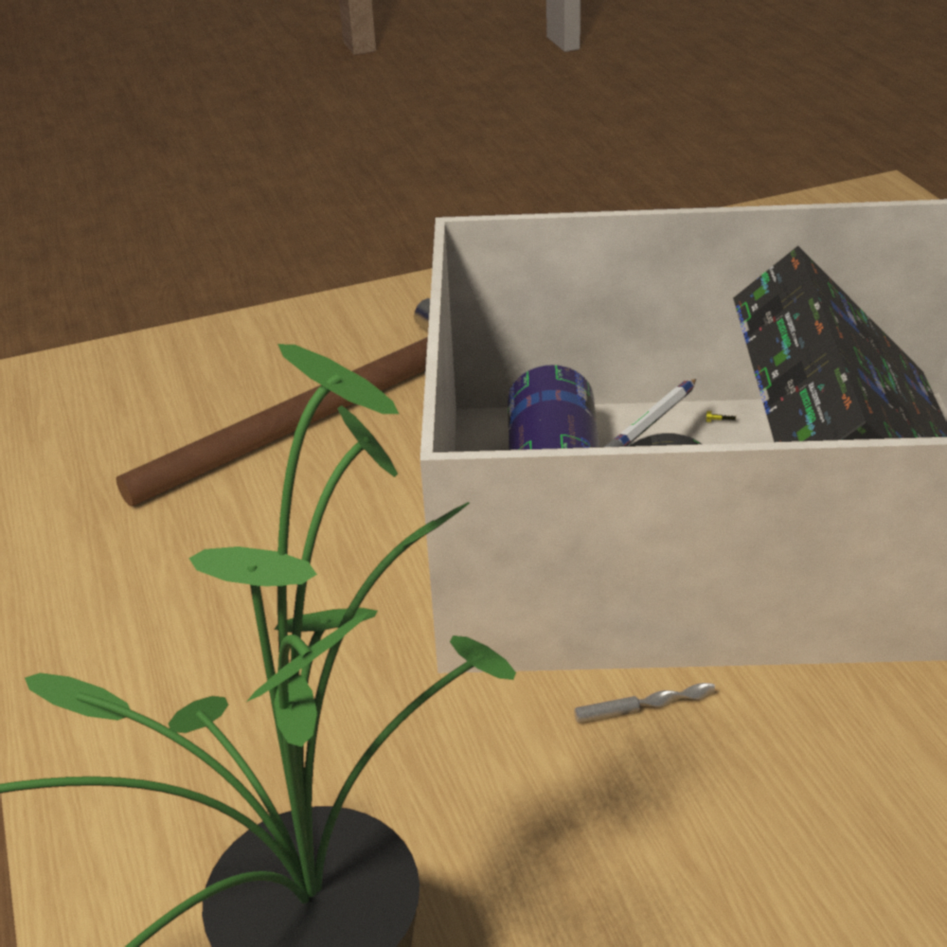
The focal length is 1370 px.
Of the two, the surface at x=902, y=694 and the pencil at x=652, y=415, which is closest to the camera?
the surface at x=902, y=694
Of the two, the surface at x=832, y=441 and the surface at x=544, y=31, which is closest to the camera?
the surface at x=832, y=441
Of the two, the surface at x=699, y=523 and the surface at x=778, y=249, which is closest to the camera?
the surface at x=699, y=523
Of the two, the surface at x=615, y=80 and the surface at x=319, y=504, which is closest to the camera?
the surface at x=319, y=504
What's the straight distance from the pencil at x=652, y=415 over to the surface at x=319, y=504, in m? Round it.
0.49 m
